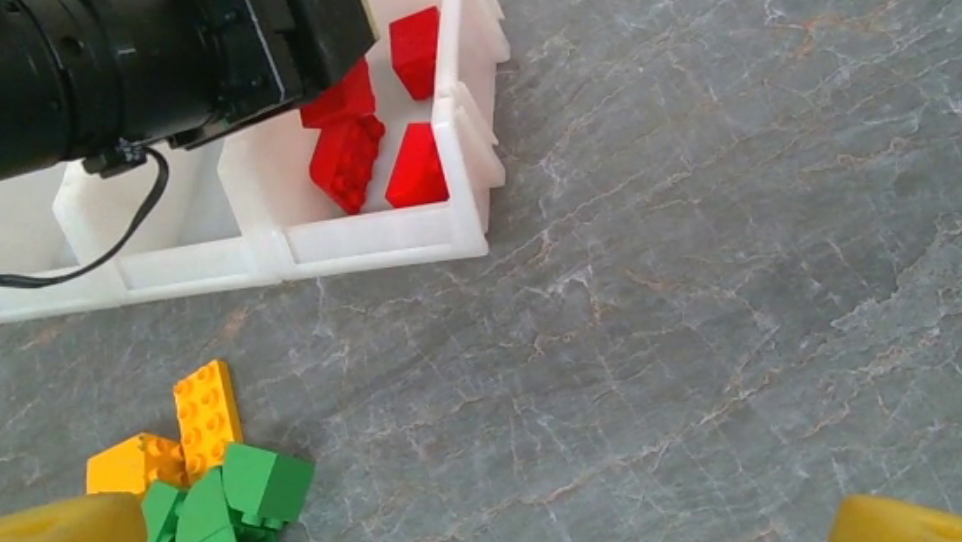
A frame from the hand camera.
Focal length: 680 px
If the red studded plastic brick at (412, 33) started tipping sideways toward the small green brick at (264, 482), which side of the red studded plastic brick at (412, 33), left or right as the camera sees it, would need a brace?
left

Would the red studded plastic brick at (412, 33) have a bigger row number than the small green brick at (264, 482) in an image array where row 0 is the top?
no

Which appears later when sweeping across the photo from right to left, the small green brick at (264, 482) or the red studded plastic brick at (412, 33)?
the small green brick

